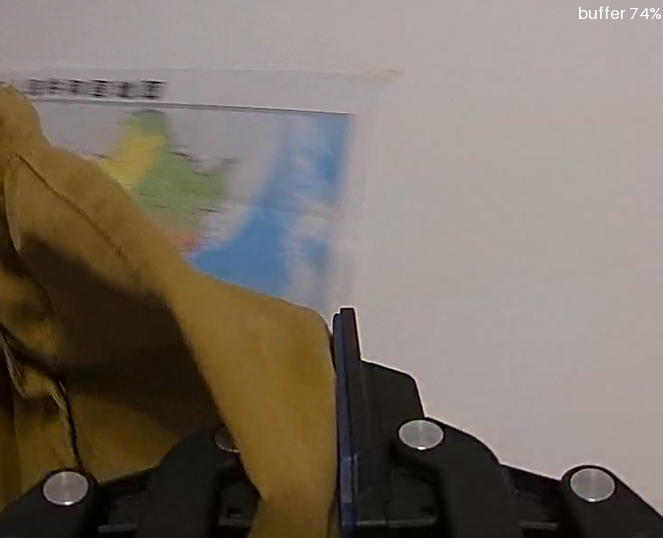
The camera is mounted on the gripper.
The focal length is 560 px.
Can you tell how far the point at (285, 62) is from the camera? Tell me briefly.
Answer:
Roughly 22.3 inches.
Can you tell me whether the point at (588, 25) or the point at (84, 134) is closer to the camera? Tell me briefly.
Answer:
The point at (588, 25).
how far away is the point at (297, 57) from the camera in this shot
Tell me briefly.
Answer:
Its depth is about 22.2 inches.
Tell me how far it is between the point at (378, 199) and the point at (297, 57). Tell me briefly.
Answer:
Just about 7.1 inches.
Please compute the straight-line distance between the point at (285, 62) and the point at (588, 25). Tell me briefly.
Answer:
Estimated: 12.9 inches.
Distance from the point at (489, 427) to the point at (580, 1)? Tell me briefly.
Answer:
Looks like 17.4 inches.
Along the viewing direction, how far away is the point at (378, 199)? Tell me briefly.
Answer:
It's about 21.3 inches away.
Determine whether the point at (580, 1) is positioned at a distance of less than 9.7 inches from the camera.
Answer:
no
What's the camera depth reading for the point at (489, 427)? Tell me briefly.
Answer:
Somewhere near 20.1 inches.
